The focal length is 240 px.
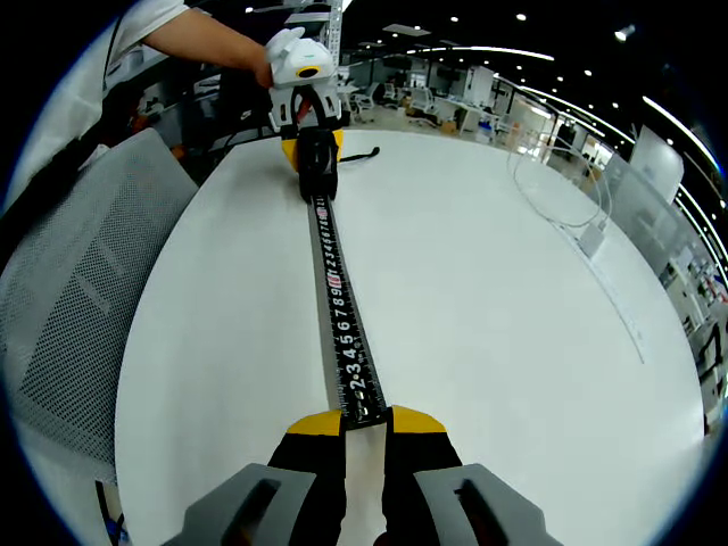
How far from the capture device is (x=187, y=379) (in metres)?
0.124

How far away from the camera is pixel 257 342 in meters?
0.150

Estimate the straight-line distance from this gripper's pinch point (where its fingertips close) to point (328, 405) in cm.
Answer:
2.9

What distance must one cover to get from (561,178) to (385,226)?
0.747 m

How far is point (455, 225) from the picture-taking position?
0.830ft

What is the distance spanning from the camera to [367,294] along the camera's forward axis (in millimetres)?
184

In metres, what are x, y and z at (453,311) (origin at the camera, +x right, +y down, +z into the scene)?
(0.067, 0.017, 0.180)

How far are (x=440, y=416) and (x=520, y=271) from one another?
0.175m

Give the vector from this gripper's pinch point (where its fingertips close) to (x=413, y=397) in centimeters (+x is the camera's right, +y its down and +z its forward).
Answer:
(2.4, 0.5, 1.1)

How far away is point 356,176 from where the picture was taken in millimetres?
322

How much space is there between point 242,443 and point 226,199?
31.0cm

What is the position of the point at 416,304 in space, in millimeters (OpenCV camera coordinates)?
(37, 12, 182)

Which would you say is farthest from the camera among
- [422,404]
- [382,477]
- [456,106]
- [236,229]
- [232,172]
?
[456,106]

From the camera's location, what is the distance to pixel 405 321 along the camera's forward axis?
171 millimetres

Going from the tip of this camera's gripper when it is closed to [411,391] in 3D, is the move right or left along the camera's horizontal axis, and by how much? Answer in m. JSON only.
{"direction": "right", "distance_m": 0.023}

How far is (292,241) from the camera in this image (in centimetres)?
22.2

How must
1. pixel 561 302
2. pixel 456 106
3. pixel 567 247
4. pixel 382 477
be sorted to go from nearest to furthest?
pixel 382 477
pixel 561 302
pixel 567 247
pixel 456 106

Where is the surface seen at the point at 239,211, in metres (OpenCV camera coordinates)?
(-0.162, -0.099, 0.262)

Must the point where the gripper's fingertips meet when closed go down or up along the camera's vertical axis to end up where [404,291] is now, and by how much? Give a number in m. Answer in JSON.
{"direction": "up", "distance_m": 0.060}

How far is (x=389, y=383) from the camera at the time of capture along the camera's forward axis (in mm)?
142

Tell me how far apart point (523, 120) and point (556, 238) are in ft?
18.024

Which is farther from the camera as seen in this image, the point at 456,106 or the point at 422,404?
the point at 456,106

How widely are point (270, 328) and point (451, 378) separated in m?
0.128

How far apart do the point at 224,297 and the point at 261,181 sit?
0.772 feet

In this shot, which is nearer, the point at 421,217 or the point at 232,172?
the point at 421,217

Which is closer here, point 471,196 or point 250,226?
point 250,226

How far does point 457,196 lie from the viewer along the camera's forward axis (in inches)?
11.87
